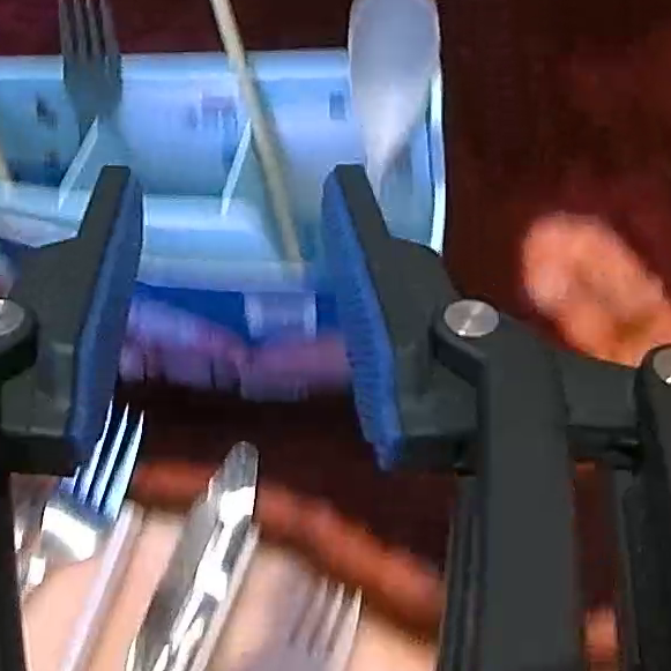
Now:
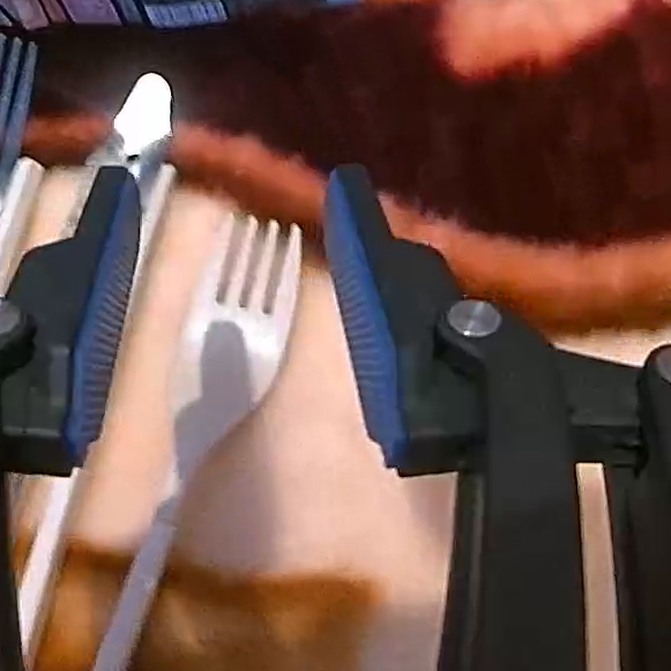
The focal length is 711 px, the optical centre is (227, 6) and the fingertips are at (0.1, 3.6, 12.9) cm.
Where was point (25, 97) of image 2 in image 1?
[129, 452]
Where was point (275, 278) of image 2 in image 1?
[337, 631]
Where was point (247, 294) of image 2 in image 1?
[313, 641]
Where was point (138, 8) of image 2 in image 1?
[231, 378]
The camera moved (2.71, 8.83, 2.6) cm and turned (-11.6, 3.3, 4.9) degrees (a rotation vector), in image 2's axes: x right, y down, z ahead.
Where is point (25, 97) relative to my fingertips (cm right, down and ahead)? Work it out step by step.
In image 1: (129, 452)
Lens distortion: too large to triangulate
Depth by eye ≈ 22.1 cm
Right of the camera ≈ -6.5 cm
Down from the camera ≈ 2.9 cm
Offset = (right, down, depth) − fingertips = (-6.5, 2.9, 22.1) − (0.1, 3.6, 12.9) = (-6.6, -0.7, 9.2) cm
Would closing now pinch that exact spot? no
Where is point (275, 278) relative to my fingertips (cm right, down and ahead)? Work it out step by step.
In image 1: (337, 631)
Lens distortion: too large to triangulate
Depth by eye ≈ 16.8 cm
Right of the camera ≈ 1.2 cm
Down from the camera ≈ 6.8 cm
Offset = (right, down, depth) − fingertips = (1.2, 6.8, 16.8) − (0.1, 3.6, 12.9) = (1.1, 3.2, 3.9) cm
Would closing now pinch that exact spot? no
